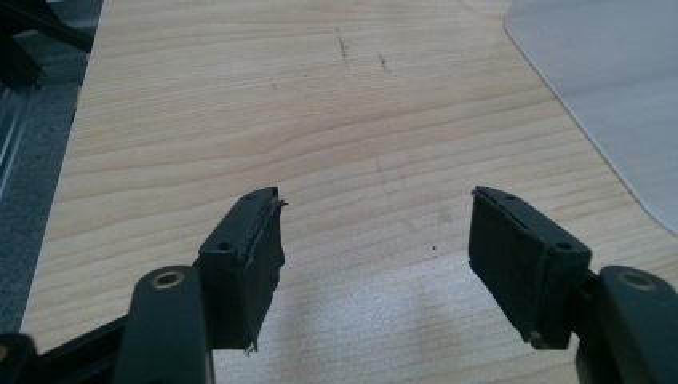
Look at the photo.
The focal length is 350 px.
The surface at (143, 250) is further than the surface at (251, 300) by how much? 70 mm
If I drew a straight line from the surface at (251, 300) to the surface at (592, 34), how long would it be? 247 mm
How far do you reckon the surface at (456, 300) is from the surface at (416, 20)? 178 mm
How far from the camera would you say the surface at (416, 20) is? 224 mm
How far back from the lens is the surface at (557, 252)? 68 mm
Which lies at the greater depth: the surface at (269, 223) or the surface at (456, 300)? The surface at (456, 300)
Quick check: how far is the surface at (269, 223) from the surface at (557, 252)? 63 mm
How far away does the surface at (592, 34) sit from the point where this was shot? 207 mm
